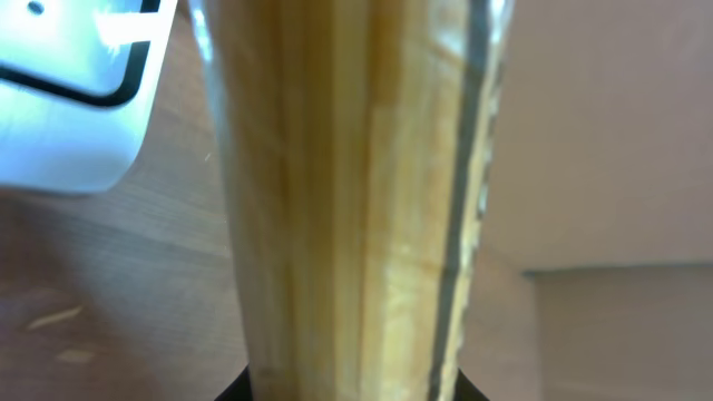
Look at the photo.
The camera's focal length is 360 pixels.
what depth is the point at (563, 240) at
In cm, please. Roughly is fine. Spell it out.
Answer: fifty-eight centimetres
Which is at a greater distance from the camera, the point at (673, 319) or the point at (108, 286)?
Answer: the point at (673, 319)
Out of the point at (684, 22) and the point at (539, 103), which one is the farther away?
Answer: the point at (539, 103)
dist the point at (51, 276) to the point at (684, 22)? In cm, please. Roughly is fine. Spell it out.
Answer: forty-one centimetres
